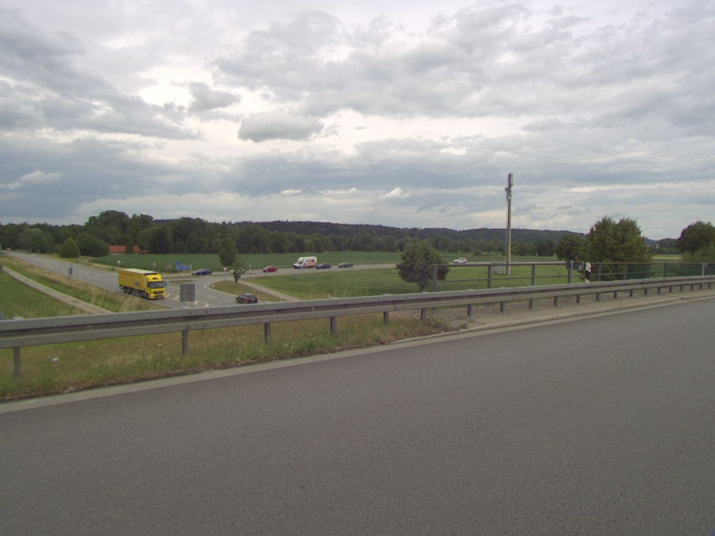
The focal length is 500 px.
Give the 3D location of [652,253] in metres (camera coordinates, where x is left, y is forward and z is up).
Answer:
(-36.02, 61.97, 1.70)

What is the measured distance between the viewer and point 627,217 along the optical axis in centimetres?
6188

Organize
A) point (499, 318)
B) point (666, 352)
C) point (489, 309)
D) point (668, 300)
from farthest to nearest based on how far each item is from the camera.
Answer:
point (668, 300) → point (489, 309) → point (499, 318) → point (666, 352)

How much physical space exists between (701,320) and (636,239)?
53.6 meters

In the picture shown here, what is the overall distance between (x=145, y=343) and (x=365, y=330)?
3932 mm

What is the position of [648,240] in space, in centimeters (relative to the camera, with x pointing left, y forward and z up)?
(-3519, 6130, 319)

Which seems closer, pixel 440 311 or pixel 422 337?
pixel 422 337

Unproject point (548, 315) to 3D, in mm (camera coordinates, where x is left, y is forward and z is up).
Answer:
(-4671, 12379, -1127)

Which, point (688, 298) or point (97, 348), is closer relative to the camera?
point (97, 348)

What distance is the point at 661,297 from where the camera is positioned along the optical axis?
709 inches

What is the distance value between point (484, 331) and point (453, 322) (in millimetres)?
632

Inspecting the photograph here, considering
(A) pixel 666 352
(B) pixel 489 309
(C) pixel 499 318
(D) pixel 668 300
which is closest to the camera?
(A) pixel 666 352

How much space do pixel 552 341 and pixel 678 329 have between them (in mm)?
3791

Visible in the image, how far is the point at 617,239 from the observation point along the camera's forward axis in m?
60.7

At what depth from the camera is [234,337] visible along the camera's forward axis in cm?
931

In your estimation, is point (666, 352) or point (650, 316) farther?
point (650, 316)

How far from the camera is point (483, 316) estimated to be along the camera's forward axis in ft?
38.7

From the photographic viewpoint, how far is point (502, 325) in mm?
10728

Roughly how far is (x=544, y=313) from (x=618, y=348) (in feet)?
14.3

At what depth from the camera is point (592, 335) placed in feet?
32.2

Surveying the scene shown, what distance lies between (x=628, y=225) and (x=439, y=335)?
60.6m

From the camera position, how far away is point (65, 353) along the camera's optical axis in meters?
8.19

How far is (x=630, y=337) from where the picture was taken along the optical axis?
9.62 metres
